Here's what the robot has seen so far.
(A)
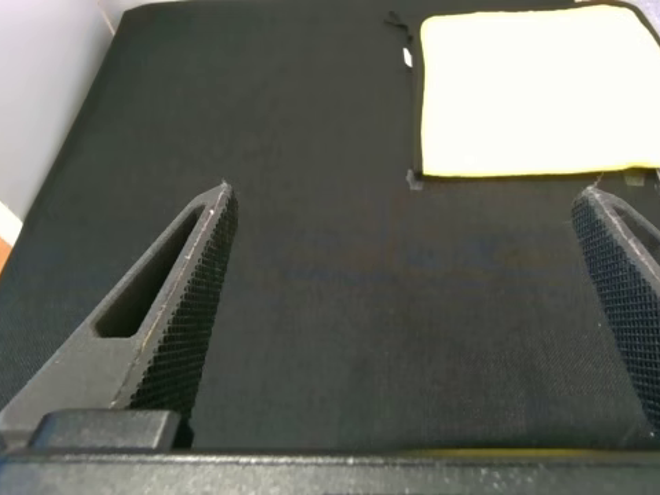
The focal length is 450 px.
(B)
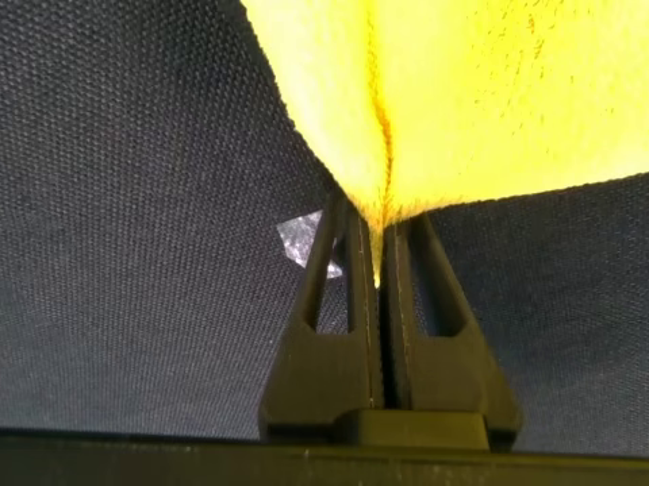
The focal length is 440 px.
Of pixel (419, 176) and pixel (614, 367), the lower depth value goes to pixel (419, 176).
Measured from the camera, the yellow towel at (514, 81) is 103 mm away.
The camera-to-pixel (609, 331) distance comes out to 148 mm.
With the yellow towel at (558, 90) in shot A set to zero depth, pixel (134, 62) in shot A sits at 94 mm.
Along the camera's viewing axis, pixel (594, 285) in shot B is 137 mm out.
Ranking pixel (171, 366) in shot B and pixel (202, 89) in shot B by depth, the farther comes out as pixel (171, 366) in shot B.
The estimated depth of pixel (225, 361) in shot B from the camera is 173 mm.
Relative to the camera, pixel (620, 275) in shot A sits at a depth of 93 mm.
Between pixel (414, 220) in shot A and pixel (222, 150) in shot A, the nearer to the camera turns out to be pixel (414, 220) in shot A.
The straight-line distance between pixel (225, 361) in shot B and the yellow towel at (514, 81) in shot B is 139 mm.
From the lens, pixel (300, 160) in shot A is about 443 mm away.
